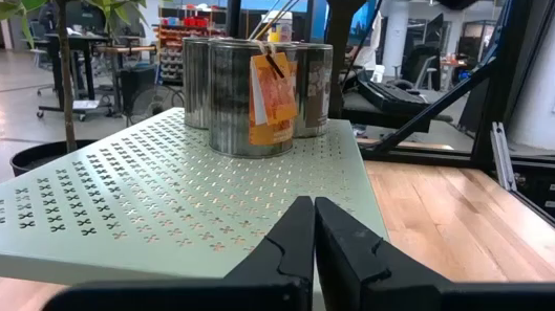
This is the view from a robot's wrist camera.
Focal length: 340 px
Question: Estimate how far point [206, 246] lies from point [94, 265] in the physical scene.
A: 146 mm
B: 50 mm
C: 71 mm
D: 102 mm
Answer: B

Question: Estimate how far point [284, 271] lies from point [487, 82] in the physical scene.
A: 248 mm
B: 455 mm
C: 136 mm
D: 834 mm
Answer: D

Question: Estimate how far point [462, 88] lies from point [447, 48] in the physical scene.
A: 3479 mm
B: 1992 mm
Answer: A

Question: How far into the scene is point [94, 265], counting from the camera?
A: 426 mm
B: 255 mm
C: 152 mm
D: 91 mm
Answer: C

